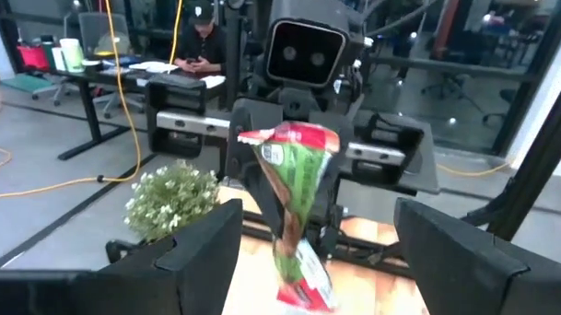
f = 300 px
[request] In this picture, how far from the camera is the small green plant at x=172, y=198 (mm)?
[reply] Its depth is about 581 mm.
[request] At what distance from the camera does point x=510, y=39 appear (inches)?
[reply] The camera is 115.3 in from point x=510, y=39.
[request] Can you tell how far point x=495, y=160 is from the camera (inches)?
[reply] 130.5 in, roughly.
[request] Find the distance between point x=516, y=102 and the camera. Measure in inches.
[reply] The depth is 121.5 in.
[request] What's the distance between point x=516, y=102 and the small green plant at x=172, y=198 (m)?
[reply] roughly 3.746 m
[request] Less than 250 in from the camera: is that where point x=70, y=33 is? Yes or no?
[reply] yes
